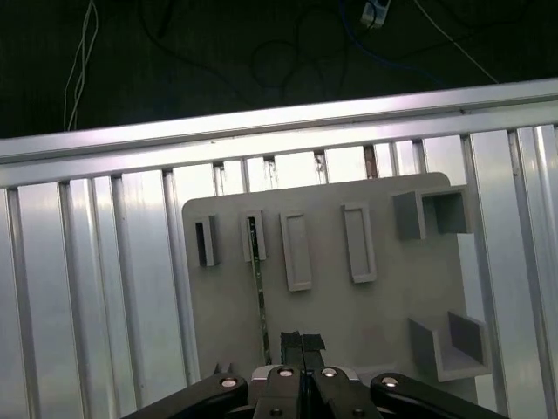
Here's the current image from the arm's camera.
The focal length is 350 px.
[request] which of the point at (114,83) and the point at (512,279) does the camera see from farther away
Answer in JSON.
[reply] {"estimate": "point at (114,83)"}
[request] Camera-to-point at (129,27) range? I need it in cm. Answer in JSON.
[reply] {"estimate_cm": 110.4}
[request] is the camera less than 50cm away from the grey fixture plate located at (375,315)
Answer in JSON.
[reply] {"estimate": true}
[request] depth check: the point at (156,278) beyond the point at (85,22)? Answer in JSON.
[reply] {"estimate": false}
